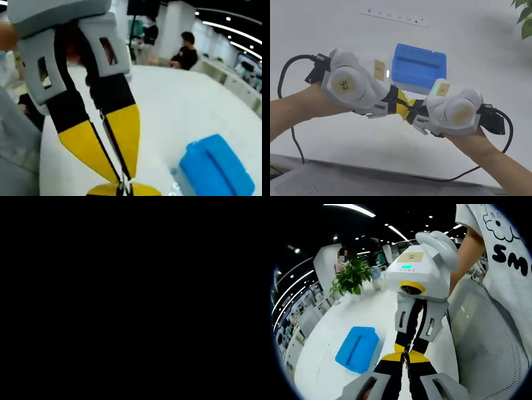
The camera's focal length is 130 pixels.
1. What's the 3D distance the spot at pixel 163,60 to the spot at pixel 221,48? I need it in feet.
12.3 feet.
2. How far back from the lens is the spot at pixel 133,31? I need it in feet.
5.2 feet.
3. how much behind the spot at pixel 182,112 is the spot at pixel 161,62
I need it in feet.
5.2 feet.
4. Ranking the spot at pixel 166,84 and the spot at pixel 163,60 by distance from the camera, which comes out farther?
The spot at pixel 163,60.
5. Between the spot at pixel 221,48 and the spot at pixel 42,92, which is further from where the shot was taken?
The spot at pixel 221,48.
